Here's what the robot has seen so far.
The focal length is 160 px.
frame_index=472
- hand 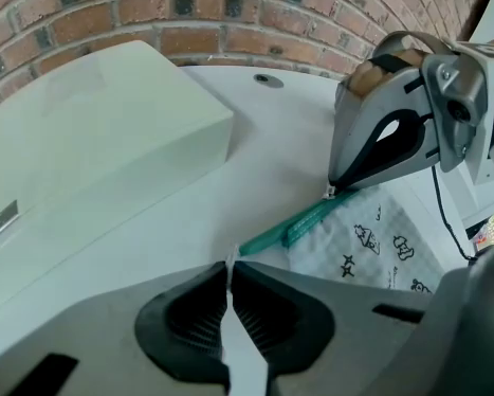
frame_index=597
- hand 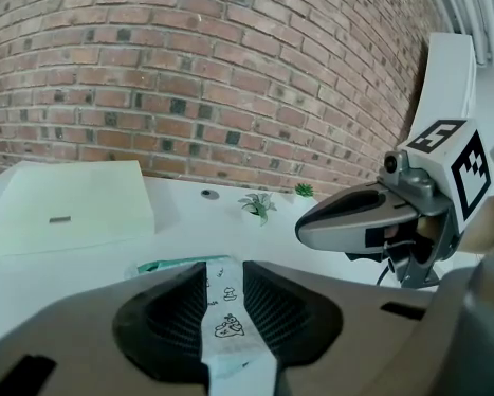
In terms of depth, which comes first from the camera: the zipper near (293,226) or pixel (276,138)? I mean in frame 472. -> The zipper near (293,226).
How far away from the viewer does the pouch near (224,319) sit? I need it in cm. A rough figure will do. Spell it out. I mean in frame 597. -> Seventeen centimetres.
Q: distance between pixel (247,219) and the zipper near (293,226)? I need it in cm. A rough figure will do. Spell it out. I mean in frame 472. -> Four centimetres.
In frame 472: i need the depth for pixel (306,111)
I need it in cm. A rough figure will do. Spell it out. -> Twenty-three centimetres.
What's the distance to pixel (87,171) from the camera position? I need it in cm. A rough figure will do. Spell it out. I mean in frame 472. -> Six centimetres.
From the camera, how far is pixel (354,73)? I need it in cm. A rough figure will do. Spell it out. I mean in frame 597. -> Forty-six centimetres.
